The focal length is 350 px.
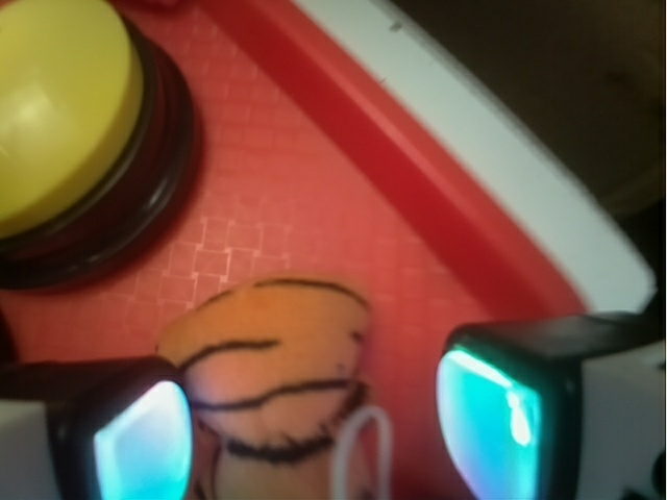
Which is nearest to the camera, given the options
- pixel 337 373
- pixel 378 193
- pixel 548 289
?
pixel 337 373

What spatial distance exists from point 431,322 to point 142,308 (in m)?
0.08

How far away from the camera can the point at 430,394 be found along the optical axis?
0.09 meters

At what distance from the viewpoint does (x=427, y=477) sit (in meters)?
0.09

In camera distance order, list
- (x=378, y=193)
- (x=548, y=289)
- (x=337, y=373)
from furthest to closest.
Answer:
(x=378, y=193) > (x=548, y=289) > (x=337, y=373)

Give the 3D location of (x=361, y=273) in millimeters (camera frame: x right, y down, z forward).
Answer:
(13, 5, 101)

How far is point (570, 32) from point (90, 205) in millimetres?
180

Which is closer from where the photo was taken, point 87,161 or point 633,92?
point 87,161

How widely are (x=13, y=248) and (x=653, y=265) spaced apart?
0.624 feet

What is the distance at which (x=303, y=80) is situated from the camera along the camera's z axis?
0.346 ft

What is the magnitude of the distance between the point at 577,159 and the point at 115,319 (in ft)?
0.53

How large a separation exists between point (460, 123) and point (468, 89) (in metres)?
0.02

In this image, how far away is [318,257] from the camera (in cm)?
10.2

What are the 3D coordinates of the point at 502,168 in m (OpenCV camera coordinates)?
(0.063, -0.029, 0.113)

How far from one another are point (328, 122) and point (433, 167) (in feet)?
0.12

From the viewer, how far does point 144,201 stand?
8.8 cm

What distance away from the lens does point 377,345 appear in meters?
0.10

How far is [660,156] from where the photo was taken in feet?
0.39

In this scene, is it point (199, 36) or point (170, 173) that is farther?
point (199, 36)

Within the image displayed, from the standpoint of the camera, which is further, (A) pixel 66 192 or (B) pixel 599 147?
(B) pixel 599 147

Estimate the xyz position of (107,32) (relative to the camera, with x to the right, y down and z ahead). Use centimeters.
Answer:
(-4.9, -5.2, 7.5)

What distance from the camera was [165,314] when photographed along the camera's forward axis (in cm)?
9.6

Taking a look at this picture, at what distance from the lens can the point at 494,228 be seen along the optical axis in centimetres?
8.8
